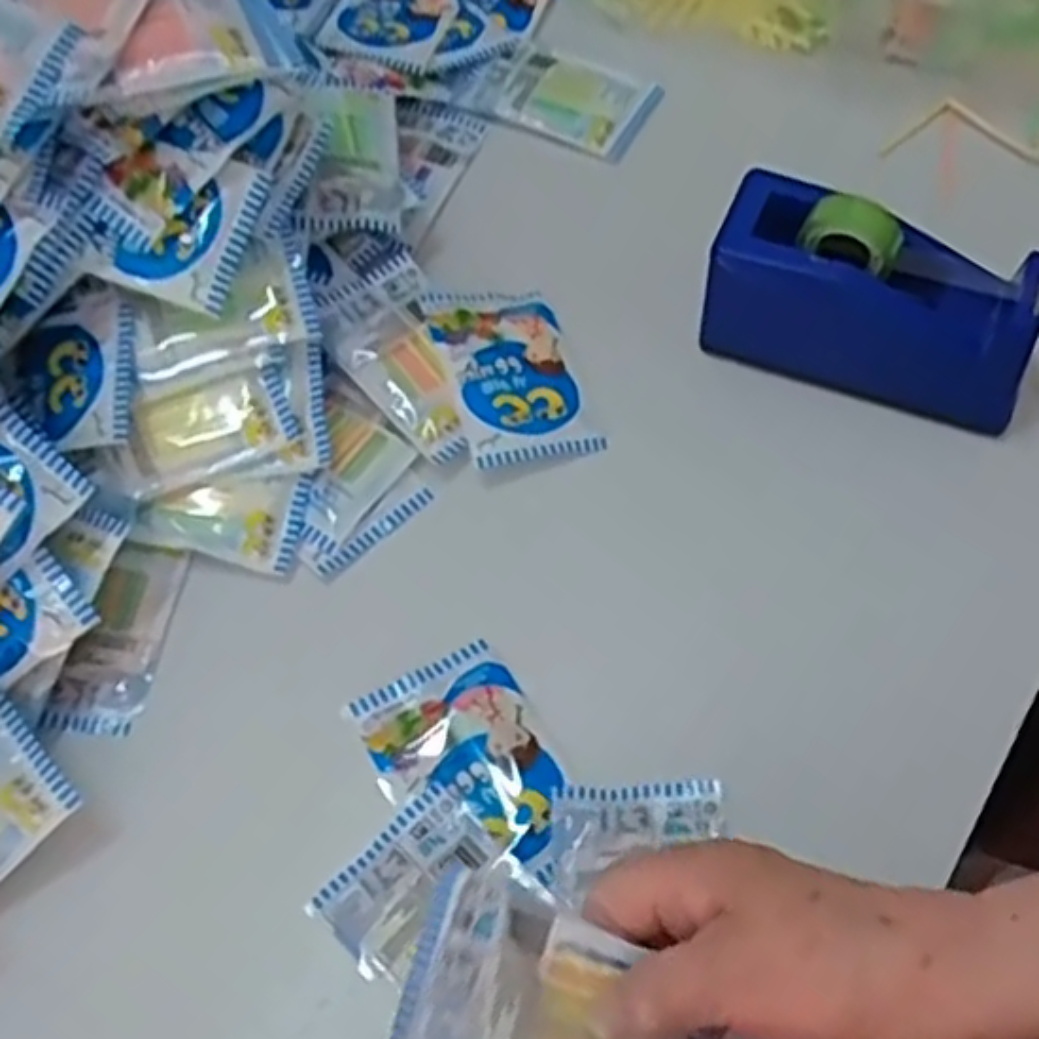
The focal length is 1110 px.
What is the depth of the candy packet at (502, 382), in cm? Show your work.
Opposite edges: (484, 295), (542, 460)
True size ≈ 8.3 cm
Size in pixels = √((542 − 484)² + (460 − 295)²) = 175 px
Distance from the camera = focal length × true size / size in pixels = 1110 × 8.3 / 175 = 52.6 cm
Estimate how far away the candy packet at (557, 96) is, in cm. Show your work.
Opposite edges: (460, 78), (632, 139)
True size ≈ 10.3 cm
Size in pixels = √((632 − 460)² + (139 − 78)²) = 182 px
Distance from the camera = focal length × true size / size in pixels = 1110 × 10.3 / 182 = 62.8 cm
